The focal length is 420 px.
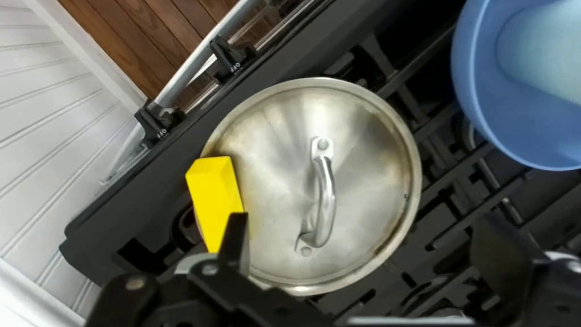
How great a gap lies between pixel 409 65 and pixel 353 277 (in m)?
0.191

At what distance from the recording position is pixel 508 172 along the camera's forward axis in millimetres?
388

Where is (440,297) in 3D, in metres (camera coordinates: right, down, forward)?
(0.149, 0.133, 0.412)

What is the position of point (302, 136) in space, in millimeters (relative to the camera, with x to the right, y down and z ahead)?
(9, -21, 326)

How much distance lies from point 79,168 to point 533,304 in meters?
0.651

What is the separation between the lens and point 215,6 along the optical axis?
3.814ft

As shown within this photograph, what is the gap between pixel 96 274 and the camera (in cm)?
34.4

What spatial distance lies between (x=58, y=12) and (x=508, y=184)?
43.35 inches

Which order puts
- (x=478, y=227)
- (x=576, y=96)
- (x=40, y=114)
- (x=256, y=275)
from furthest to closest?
(x=40, y=114), (x=256, y=275), (x=576, y=96), (x=478, y=227)

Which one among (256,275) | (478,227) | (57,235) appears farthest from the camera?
(57,235)

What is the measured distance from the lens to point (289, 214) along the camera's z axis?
13.49 inches

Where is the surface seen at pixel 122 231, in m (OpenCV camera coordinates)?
(-0.138, 0.056, 0.338)

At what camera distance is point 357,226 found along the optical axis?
0.366m

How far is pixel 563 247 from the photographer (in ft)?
1.377

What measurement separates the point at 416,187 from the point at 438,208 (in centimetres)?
4.5

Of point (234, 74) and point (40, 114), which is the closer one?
point (234, 74)

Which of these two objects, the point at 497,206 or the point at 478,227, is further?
the point at 497,206

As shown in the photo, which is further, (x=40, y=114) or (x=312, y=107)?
(x=40, y=114)

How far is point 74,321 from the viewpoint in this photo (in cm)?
40.8

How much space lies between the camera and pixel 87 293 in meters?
0.449

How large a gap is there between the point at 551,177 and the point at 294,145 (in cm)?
25.5

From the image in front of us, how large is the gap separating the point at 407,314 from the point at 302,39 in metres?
0.282

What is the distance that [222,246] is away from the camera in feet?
0.419
